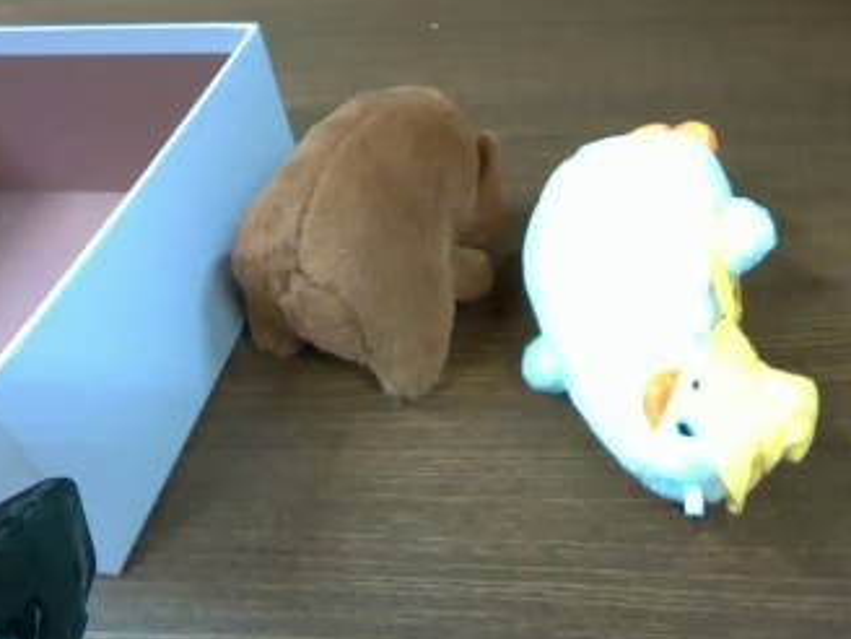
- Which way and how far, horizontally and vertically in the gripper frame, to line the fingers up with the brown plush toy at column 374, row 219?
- Move the gripper 4.6 cm to the left and 4.4 cm down.
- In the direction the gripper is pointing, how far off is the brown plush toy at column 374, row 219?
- 17.6 cm from the fingertips.
